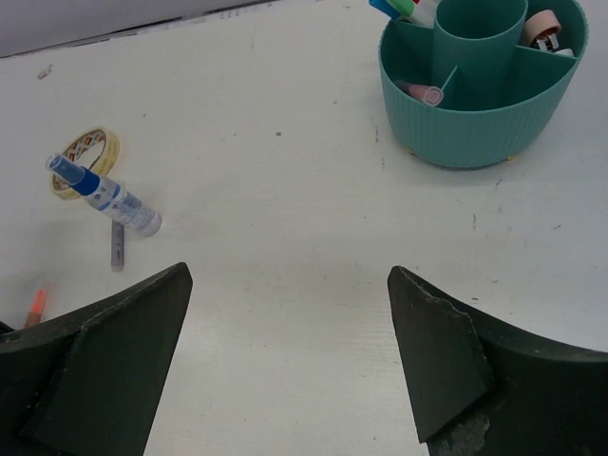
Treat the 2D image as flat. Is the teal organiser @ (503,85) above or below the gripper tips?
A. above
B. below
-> A
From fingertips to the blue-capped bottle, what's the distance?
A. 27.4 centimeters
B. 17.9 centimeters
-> A
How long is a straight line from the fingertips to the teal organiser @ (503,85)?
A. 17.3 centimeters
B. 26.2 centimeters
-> B
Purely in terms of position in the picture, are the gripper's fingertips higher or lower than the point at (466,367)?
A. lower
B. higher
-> B
